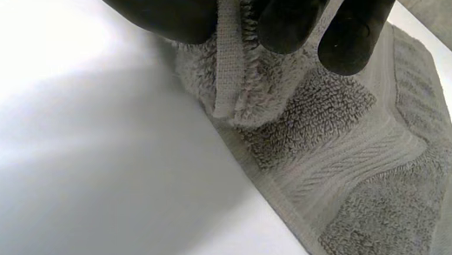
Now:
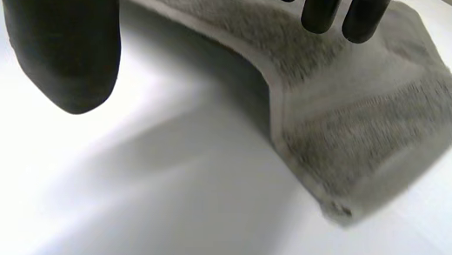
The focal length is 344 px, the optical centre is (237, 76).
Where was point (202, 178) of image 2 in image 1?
[134, 192]
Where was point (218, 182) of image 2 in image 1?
[152, 201]
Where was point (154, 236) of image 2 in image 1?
[44, 252]
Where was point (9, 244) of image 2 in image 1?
out of view
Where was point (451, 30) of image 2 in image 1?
out of view
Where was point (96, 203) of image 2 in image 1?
out of view
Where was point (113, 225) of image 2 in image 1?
out of view
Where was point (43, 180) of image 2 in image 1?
out of view
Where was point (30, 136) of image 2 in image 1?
out of view
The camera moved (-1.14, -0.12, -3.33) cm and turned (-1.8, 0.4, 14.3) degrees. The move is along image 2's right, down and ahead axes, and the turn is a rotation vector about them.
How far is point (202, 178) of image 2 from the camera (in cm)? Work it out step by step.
Same point in image 1: (134, 192)
Lens distortion: small
Corrected for the turn = (134, 192) rotated by (1.8, -0.4, -14.3) degrees = (163, 202)
Shift in x = 163 - 202 = -39 px
Pixels from centre = 163 - 237 = -74 px
Depth = (focal length * move right - pixels from centre * move ahead) / shift = (344 * (-1.14) - (-74) * (-3.33)) / (-39) = (-392.16 - 246.42) / (-39) = -638.58 / (-39) = 16.4 cm
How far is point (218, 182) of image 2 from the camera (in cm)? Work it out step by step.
Same point in image 1: (152, 201)
Lens distortion: small
Corrected for the turn = (152, 201) rotated by (1.8, -0.4, -14.3) degrees = (182, 206)
Shift in x = 182 - 218 = -36 px
Pixels from centre = 182 - 237 = -55 px
Depth = (focal length * move right - pixels from centre * move ahead) / shift = (344 * (-1.14) - (-55) * (-3.33)) / (-36) = (-392.16 - 183.15) / (-36) = -575.31 / (-36) = 16.0 cm
